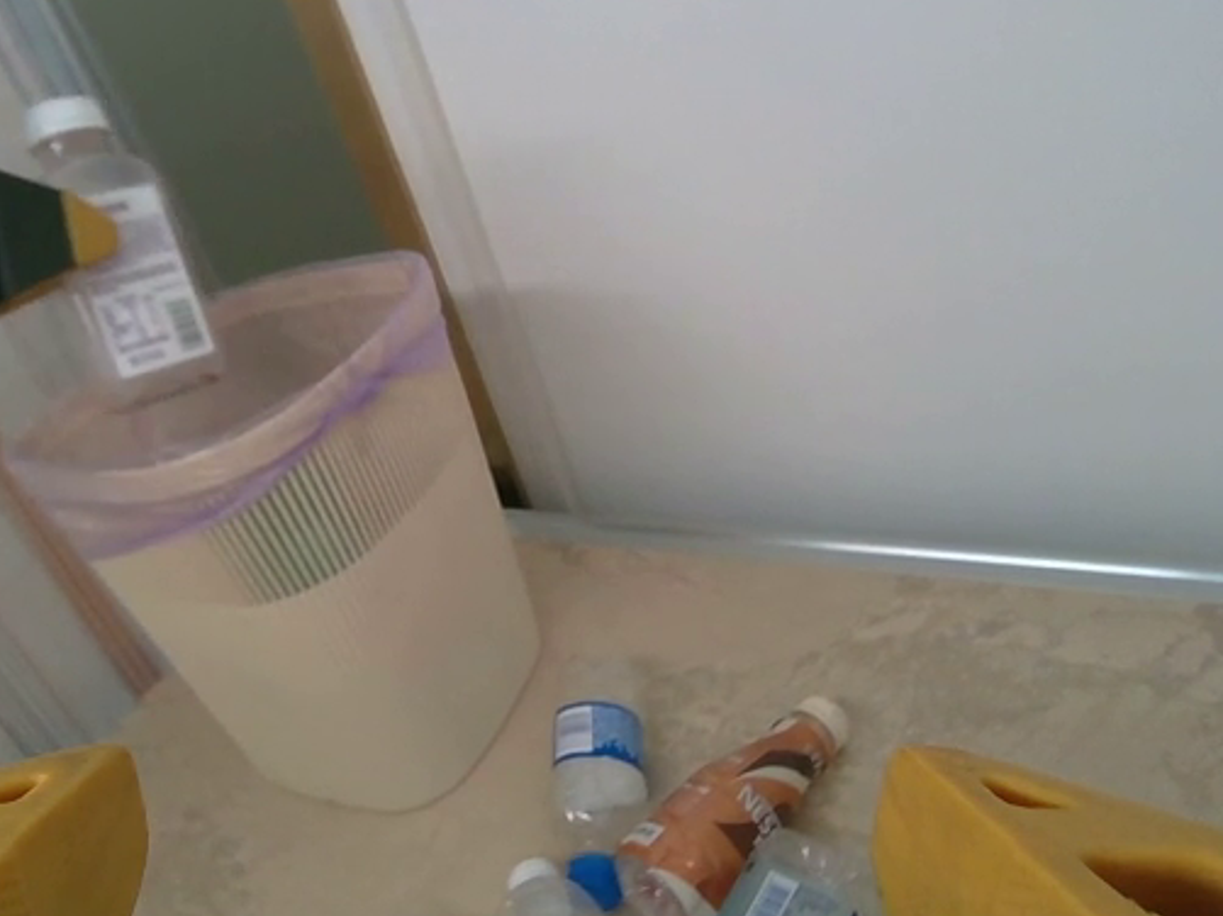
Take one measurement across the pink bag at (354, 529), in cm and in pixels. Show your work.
Physical size ≈ 24.9 cm
Endpoints: (164, 657), (482, 444)
Size in the image = √((482 − 164)² + (657 − 444)²) = 383 px
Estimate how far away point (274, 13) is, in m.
0.801
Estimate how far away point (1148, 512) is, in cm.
65.9
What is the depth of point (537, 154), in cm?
75.6
